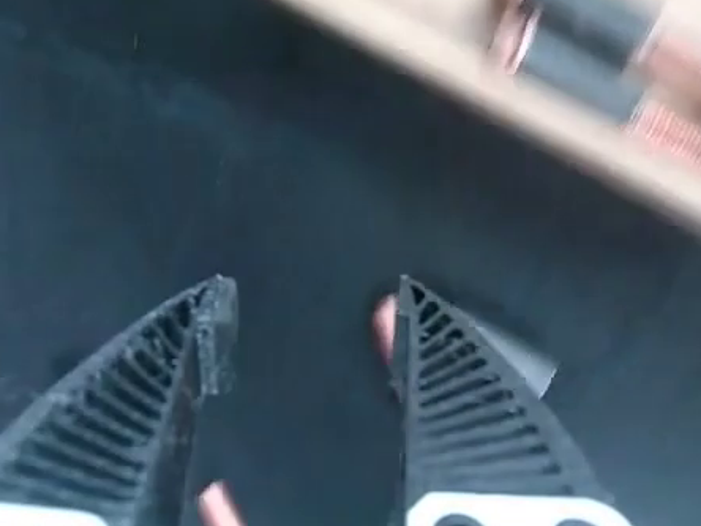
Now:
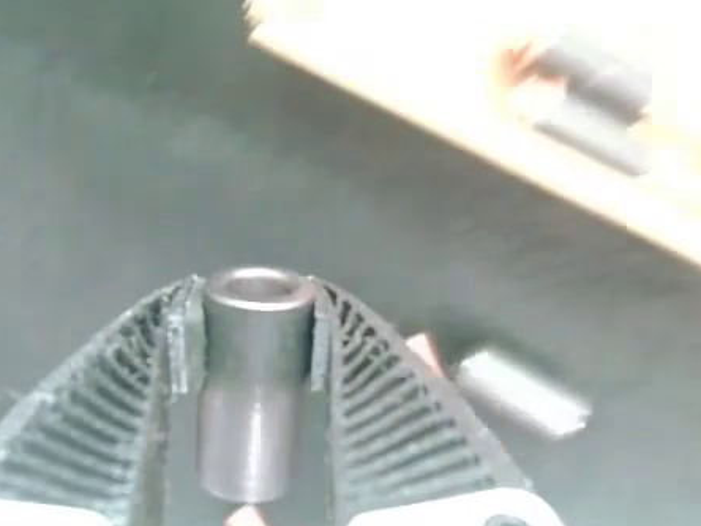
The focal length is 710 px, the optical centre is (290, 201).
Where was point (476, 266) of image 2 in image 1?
[458, 233]
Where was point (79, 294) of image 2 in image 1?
[64, 259]
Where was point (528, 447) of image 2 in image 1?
hidden
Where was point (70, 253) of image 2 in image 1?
[56, 218]
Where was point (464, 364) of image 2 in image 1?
hidden
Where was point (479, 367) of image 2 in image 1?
hidden
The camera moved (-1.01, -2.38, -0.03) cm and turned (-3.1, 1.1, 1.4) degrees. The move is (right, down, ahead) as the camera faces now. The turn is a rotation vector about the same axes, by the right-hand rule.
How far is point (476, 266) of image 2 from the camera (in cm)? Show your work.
In image 1: (458, 233)
Lens distortion: small
Without the rotation = (458, 233) rotated by (3.1, -1.1, -1.4) degrees = (444, 191)
Disparity in y = 191 − 266 = -75 px
Pixels from centre = 191 − 201 = -10 px
Depth = (focal length × move down − pixels from centre × move ahead) ÷ disparity = (710 × (-2.38) − (-10) × (-0.03)) ÷ (-75) = (-1689.8 − 0.3) ÷ (-75) = -1690.1 ÷ (-75) = 22.5 cm
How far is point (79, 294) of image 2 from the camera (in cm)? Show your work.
In image 1: (64, 259)
Lens distortion: small
Without the rotation = (64, 259) rotated by (3.1, -1.1, -1.4) degrees = (51, 226)
Disparity in y = 226 − 294 = -68 px
Pixels from centre = 226 − 201 = 25 px
Depth = (focal length × move down − pixels from centre × move ahead) ÷ disparity = (710 × (-2.38) − 25 × (-0.03)) ÷ (-68) = (-1689.8 − (-0.75)) ÷ (-68) = -1689.05 ÷ (-68) = 24.8 cm
